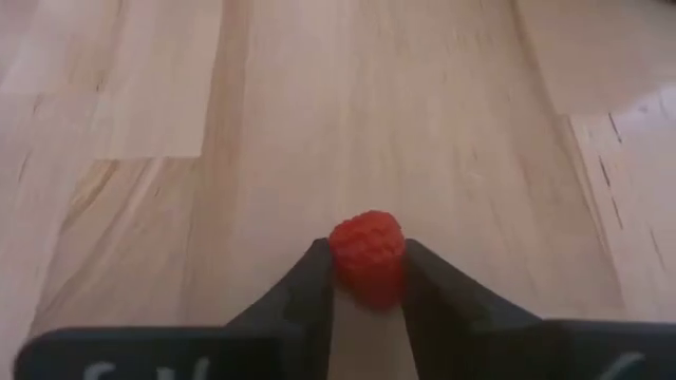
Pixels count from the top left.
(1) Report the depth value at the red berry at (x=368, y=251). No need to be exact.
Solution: 97 millimetres.
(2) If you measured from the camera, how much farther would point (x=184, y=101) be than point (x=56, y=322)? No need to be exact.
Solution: 34 millimetres.
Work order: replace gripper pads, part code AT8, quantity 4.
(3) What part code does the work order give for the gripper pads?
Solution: AT8
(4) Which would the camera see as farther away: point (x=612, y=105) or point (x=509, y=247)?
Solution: Point (x=612, y=105).
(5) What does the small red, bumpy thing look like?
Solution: A raspberry
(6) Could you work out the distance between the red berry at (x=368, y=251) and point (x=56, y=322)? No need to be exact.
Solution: 99 millimetres.
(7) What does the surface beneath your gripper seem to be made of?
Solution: It seems to be made of light-coloured wood.
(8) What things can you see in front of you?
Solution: A red raspberry-like object, black gripper fingers, a wooden surface
